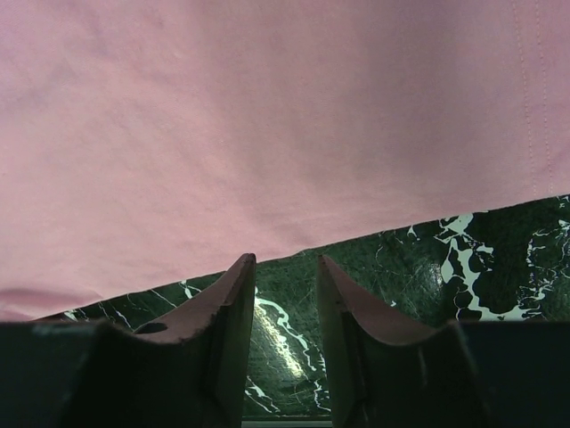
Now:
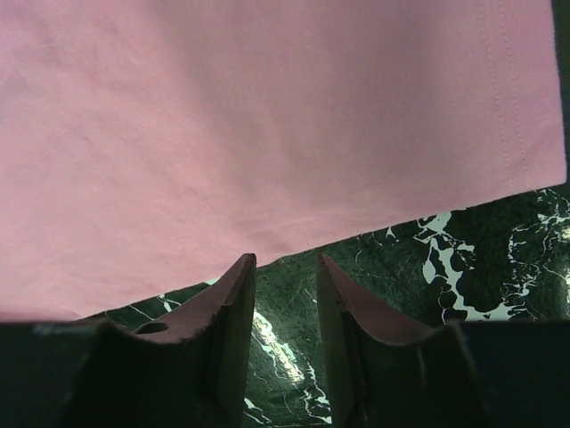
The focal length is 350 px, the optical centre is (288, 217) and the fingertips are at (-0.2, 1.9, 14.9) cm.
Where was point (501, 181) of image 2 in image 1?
[525, 186]
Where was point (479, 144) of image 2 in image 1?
[506, 148]
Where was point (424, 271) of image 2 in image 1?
[442, 270]
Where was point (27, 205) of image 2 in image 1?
[61, 188]
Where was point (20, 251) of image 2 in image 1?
[50, 231]
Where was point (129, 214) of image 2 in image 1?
[159, 201]
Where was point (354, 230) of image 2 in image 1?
[377, 227]
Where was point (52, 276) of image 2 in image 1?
[80, 258]
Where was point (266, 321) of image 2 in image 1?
[283, 312]
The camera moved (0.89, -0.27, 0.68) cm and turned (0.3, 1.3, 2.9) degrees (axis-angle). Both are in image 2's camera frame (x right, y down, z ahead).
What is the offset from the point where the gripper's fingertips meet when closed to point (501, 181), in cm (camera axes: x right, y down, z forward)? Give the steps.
Match in image 1: (525, 186)
Lens distortion: small
Corrected for the turn = (525, 186) rotated by (-0.3, -1.3, -2.9) degrees = (512, 177)
Parallax in x = 512 − 501 = 11 px
Pixels from centre = 512 − 288 = 224 px
Depth = (focal length × move right − pixels from centre × move ahead) ÷ parallax = (350 × 0.89 − 224 × 0.68) ÷ 11 = (311.5 − 152.32) ÷ 11 = 159.18 ÷ 11 = 14.5 cm
Right of the camera = (x − centre x) × depth ÷ focal length = (501 − 288) × 14.5 ÷ 350 = 8.8 cm
Down from the camera = (y − centre y) × depth ÷ focal length = (181 − 217) × 14.5 ÷ 350 = -1.5 cm
From the fingertips = (right, down, depth) − fingertips = (8.8, -1.5, 14.5) − (-0.2, 1.9, 14.9) = (9.0, -3.4, -0.4) cm
If I closed now, would that point be between the fingertips? no
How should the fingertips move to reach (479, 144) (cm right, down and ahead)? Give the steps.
Match in image 1: (506, 148)
Lens distortion: small
Corrected for the turn = (506, 148) rotated by (-0.3, -1.3, -2.9) degrees = (491, 140)
Parallax in x = 491 − 479 = 12 px
Pixels from centre = 491 − 288 = 203 px
Depth = (focal length × move right − pixels from centre × move ahead) ÷ parallax = (350 × 0.89 − 203 × 0.68) ÷ 12 = (311.5 − 138.04) ÷ 12 = 173.46 ÷ 12 = 14.5 cm
Right of the camera = (x − centre x) × depth ÷ focal length = (479 − 288) × 14.5 ÷ 350 = 7.9 cm
Down from the camera = (y − centre y) × depth ÷ focal length = (144 − 217) × 14.5 ÷ 350 = -3.0 cm
From the fingertips = (right, down, depth) − fingertips = (7.9, -3.0, 14.5) − (-0.2, 1.9, 14.9) = (8.1, -4.9, -0.4) cm
If I closed now, would that point be between the fingertips? no
